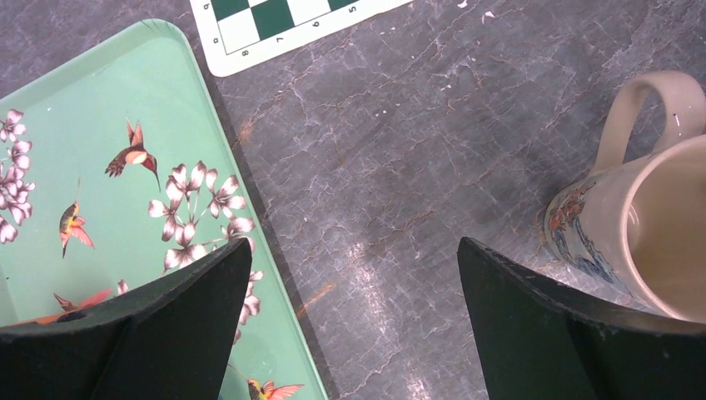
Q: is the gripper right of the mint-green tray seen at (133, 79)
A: Yes
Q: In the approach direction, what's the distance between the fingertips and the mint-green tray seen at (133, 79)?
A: 24.9 centimeters
